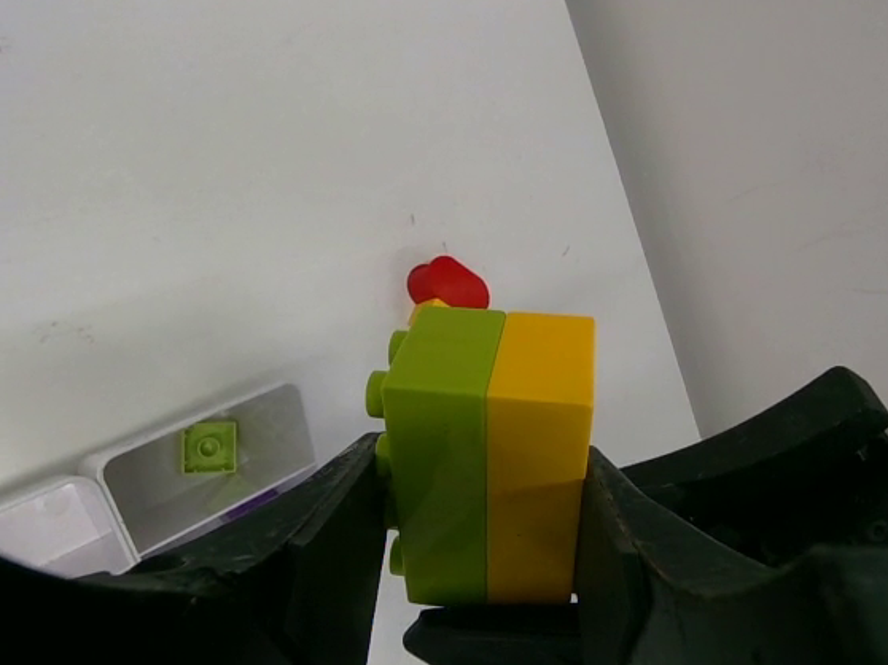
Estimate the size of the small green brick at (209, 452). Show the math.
Physical size ~ 3.1 cm
Edge pixels: (209, 422), (209, 471)
Apparent size = 471 - 422 = 49 px
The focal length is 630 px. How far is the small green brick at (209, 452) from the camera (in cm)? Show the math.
Depth = focal length * physical size / apparent size = 630 * 3.1 / 49 = 39.9 cm
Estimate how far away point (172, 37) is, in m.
0.414
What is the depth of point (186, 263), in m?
0.407
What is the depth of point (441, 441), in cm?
11.8
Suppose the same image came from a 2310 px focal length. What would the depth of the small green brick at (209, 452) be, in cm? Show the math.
Depth = focal length * physical size / apparent size = 2310 * 3.1 / 49 = 146.1 cm
